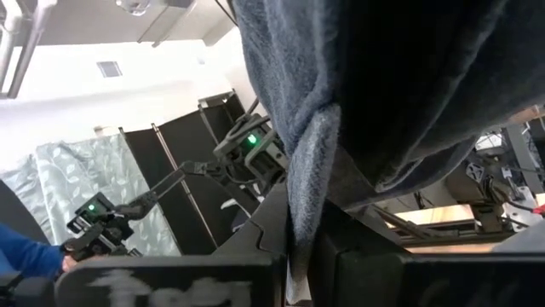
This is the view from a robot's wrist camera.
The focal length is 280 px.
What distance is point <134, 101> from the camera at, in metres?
3.326 metres

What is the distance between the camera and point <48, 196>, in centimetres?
190.1 centimetres

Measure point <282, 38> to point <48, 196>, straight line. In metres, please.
2.418 metres

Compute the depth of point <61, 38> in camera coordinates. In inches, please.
119.5 inches

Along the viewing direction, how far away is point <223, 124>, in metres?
3.503 metres

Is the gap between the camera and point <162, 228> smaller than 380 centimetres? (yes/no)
Yes

